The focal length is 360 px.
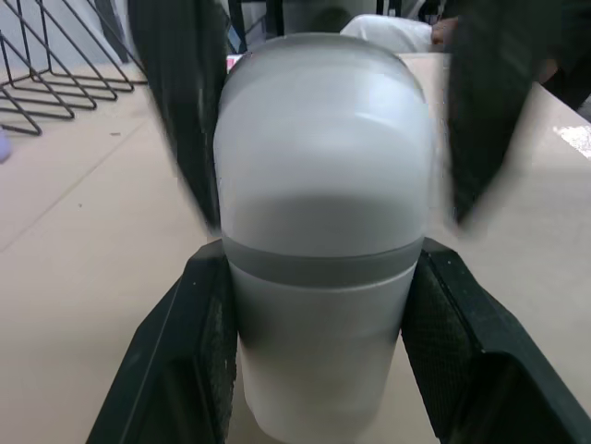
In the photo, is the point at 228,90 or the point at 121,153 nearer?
the point at 228,90

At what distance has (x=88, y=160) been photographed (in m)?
0.283

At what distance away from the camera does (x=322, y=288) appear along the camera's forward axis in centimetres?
6.6

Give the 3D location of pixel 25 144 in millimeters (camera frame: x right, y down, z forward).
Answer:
(-237, -66, 314)

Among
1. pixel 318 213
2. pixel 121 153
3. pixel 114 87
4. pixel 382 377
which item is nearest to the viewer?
pixel 318 213

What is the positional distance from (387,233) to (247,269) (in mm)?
27

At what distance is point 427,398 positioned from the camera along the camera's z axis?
0.073 metres

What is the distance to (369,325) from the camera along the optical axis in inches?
2.84

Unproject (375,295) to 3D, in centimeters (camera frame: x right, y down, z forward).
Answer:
(1.5, 1.4, 6.8)

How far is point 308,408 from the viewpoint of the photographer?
0.084m

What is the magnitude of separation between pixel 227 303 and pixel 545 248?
0.171m

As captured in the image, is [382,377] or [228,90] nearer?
[228,90]

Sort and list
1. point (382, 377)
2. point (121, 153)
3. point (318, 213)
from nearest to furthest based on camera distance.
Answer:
point (318, 213) → point (382, 377) → point (121, 153)

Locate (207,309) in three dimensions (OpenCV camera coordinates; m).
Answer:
(-0.016, 0.016, 0.064)

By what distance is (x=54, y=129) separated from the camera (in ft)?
1.104

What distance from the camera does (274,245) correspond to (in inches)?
2.53

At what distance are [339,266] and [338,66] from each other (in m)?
0.036

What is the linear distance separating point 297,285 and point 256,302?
0.011 metres

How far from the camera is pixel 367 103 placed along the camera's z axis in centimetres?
6.2

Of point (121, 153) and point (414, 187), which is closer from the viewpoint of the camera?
point (414, 187)

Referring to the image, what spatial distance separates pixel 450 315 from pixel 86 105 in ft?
1.383

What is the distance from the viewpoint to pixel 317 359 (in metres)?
0.075
